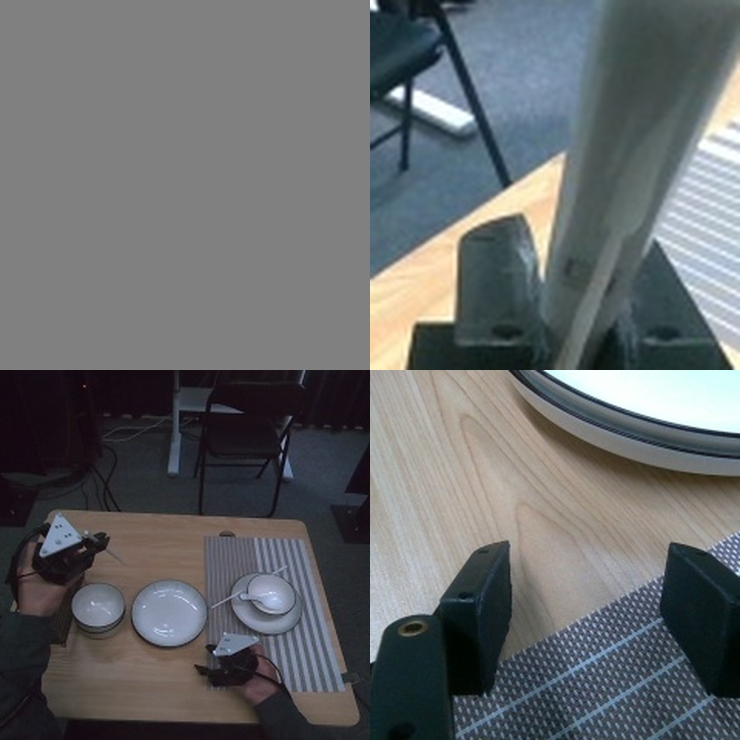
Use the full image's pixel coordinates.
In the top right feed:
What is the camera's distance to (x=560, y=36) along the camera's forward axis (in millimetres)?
2221

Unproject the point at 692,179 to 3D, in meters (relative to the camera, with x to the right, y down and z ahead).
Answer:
(0.100, -0.003, 0.579)

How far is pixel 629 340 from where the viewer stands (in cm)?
7.9

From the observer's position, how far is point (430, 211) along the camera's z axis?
1.614 metres

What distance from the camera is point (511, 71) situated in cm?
208.7

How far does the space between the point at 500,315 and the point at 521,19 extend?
2.335 meters

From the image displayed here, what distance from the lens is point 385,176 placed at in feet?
5.761

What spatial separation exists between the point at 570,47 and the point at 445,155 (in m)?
0.564

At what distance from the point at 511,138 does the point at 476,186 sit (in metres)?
0.201

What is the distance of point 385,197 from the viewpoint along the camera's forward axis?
1.684m

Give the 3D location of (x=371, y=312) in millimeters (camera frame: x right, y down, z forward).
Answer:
(-127, 88, 512)

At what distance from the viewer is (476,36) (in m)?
2.324

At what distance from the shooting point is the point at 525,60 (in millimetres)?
2124
